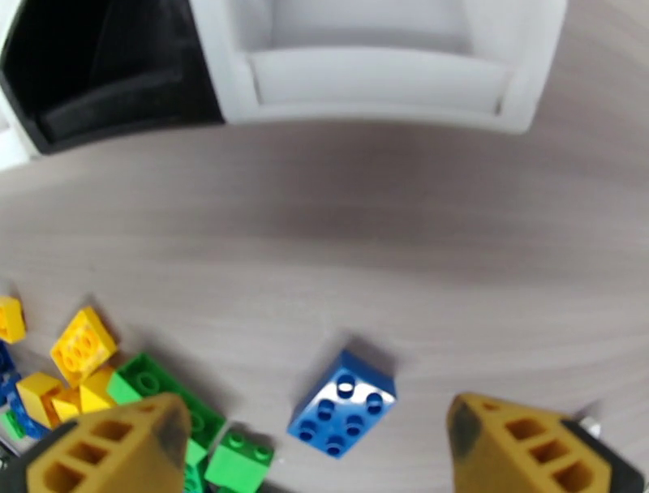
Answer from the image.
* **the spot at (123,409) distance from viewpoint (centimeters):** 7.2
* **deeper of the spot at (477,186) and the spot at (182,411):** spot at (477,186)
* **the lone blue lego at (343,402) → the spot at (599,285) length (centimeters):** 15.5
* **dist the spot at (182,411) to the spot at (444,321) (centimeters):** 12.0
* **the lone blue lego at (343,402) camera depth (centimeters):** 14.0
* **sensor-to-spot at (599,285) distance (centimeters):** 14.0
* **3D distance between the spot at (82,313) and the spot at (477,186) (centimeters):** 22.5
